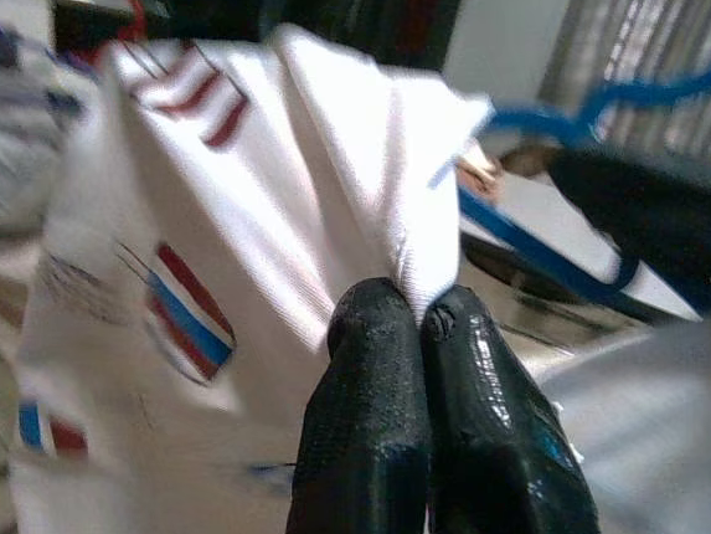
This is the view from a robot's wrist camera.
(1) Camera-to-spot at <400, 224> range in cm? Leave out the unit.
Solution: 9.2
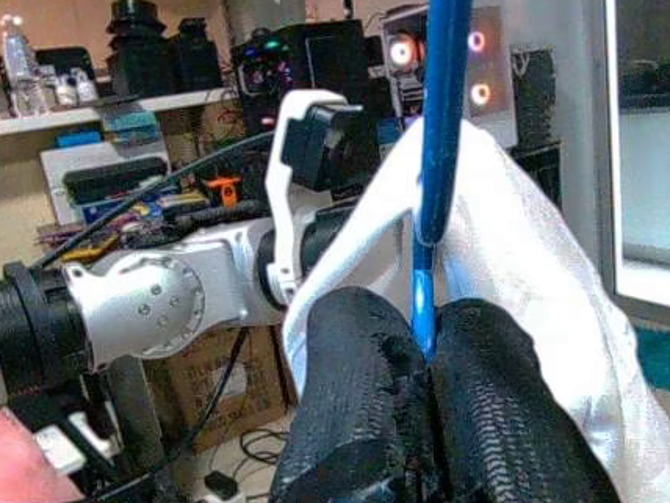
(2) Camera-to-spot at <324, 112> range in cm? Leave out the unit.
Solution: 30.4
